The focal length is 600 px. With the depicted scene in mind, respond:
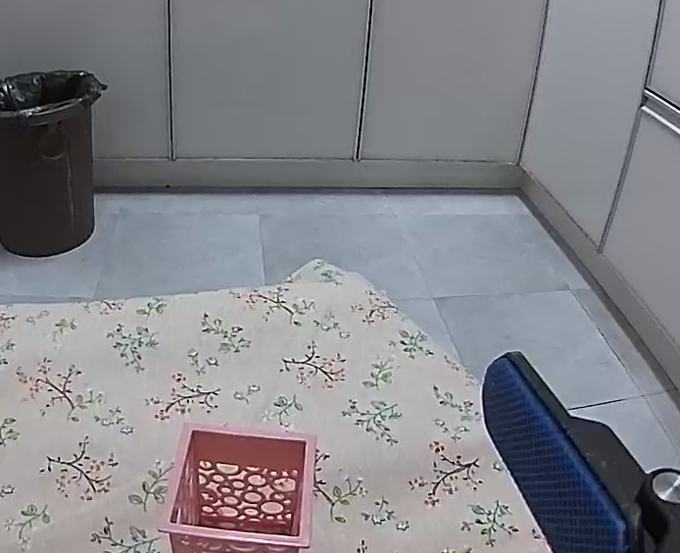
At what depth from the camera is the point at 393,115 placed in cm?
128.1

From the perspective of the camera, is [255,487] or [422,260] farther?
[422,260]

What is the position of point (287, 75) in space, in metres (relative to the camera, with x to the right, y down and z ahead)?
(-0.102, -0.410, 1.185)

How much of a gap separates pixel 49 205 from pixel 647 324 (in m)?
1.09

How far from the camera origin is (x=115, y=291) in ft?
3.31

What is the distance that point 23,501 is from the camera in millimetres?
368

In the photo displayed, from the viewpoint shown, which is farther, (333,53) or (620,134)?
(333,53)

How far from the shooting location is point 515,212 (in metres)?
1.39

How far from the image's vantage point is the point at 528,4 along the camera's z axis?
1.18 metres

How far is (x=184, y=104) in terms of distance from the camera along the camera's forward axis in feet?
3.87

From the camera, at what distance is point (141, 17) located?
1.05 metres

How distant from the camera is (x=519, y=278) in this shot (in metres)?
1.17

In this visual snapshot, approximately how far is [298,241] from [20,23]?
28.52 inches

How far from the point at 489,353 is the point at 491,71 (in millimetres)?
641

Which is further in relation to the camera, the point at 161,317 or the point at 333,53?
the point at 333,53

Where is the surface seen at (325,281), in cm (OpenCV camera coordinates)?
(-1.5, 0.6, 63.1)

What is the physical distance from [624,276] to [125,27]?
1064mm

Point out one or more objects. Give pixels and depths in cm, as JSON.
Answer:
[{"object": "pink perforated utensil holder", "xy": [241, 518], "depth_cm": 37.6}, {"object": "floral tablecloth", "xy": [84, 387], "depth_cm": 46.4}, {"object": "dark bin", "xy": [36, 162], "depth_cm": 93.5}]
